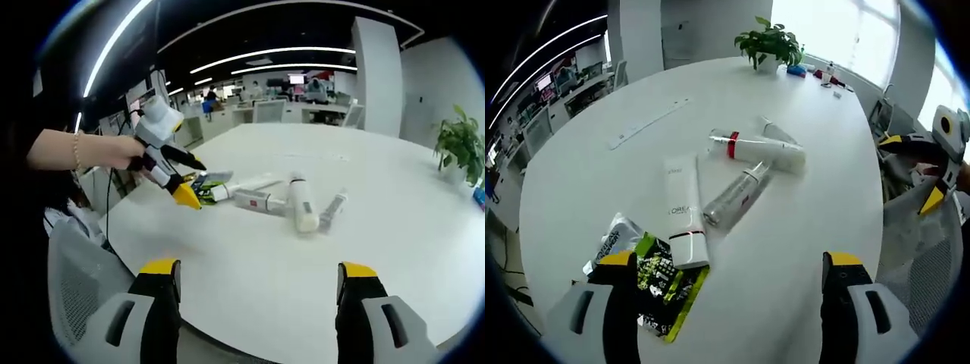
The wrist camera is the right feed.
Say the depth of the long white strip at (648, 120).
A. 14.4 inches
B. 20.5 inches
A

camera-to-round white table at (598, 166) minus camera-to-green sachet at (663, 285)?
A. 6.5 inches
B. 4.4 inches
B

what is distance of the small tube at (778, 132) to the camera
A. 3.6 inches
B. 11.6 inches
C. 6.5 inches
B

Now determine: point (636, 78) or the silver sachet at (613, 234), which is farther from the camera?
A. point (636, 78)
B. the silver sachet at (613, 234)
A

